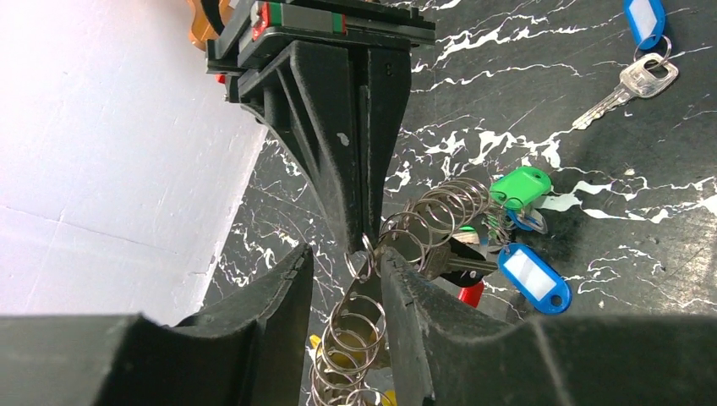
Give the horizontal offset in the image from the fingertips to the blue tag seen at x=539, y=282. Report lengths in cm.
right 10.7 centimetres
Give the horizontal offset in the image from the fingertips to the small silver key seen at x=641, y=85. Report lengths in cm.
right 16.3 centimetres
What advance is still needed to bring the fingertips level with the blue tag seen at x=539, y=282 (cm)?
1.6 centimetres
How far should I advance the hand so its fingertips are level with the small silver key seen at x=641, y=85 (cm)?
9.8 centimetres
